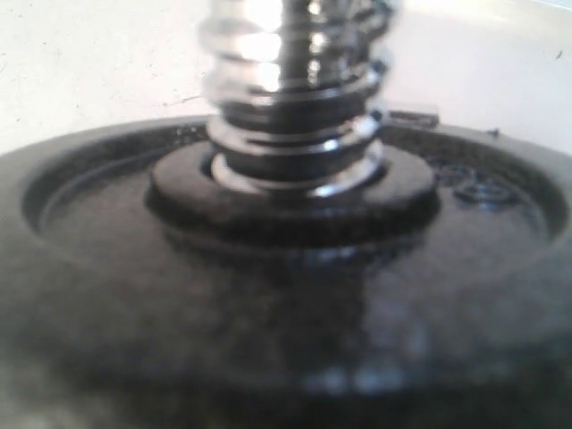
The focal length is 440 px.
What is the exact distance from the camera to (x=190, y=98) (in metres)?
0.23

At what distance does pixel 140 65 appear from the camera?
0.23 metres

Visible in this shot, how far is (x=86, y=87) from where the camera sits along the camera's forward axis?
0.22m

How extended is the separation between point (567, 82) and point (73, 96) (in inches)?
10.50

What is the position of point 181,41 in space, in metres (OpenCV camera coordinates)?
(-0.053, -0.080, 0.231)

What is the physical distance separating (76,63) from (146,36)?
0.123ft

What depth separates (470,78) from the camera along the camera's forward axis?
244 millimetres

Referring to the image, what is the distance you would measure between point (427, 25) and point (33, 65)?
208 millimetres

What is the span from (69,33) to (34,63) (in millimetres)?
23

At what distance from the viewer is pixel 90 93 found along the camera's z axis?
0.22 m

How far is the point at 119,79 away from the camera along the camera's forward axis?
22.6 cm

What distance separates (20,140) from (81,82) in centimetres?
4.1

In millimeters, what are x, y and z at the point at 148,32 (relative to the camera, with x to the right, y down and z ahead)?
(-70, -84, 230)

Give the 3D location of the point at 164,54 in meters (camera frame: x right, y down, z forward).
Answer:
(-0.062, -0.073, 0.229)

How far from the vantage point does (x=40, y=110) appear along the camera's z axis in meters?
0.22

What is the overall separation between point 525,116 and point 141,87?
0.21m

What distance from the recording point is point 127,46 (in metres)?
0.23

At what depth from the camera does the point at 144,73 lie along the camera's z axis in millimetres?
227
